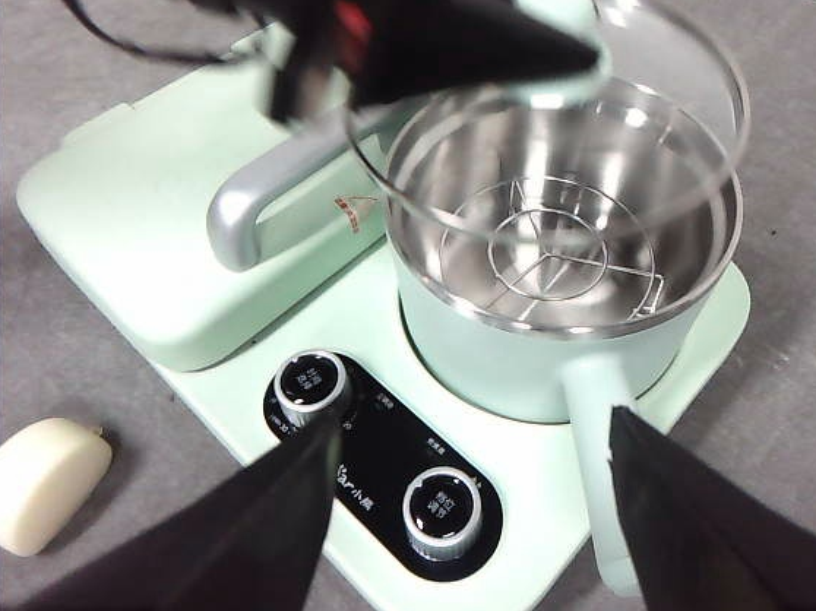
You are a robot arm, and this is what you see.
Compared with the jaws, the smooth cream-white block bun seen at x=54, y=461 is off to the left.
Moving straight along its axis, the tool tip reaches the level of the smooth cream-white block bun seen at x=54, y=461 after 0.164 meters.
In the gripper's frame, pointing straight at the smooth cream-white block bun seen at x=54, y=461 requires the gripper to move down.
